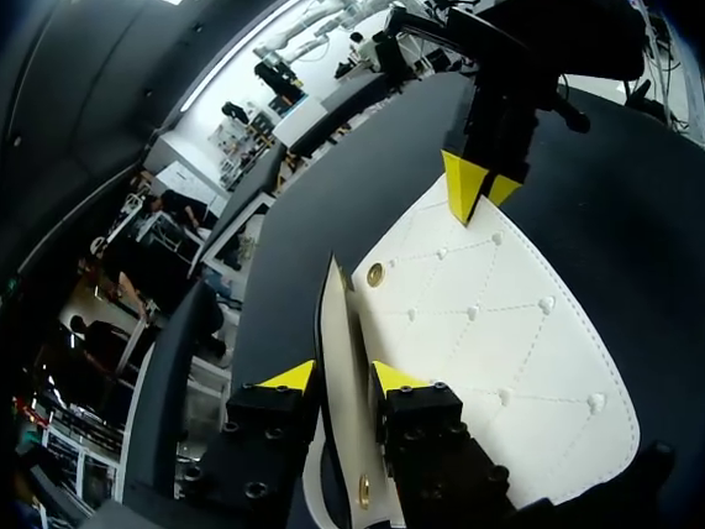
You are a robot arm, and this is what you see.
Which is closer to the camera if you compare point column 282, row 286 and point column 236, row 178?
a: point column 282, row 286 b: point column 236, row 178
a: point column 282, row 286

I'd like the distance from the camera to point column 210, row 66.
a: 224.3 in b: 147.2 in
b: 147.2 in

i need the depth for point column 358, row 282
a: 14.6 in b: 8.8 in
b: 8.8 in

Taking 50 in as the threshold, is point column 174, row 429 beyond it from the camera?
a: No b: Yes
a: No

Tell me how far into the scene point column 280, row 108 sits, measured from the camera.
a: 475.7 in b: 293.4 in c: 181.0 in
c: 181.0 in

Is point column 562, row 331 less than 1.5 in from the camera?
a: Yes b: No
b: No

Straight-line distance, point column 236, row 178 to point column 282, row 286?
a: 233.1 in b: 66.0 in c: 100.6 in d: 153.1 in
a: 233.1 in

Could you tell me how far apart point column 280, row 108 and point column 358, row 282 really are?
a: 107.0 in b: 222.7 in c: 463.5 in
b: 222.7 in

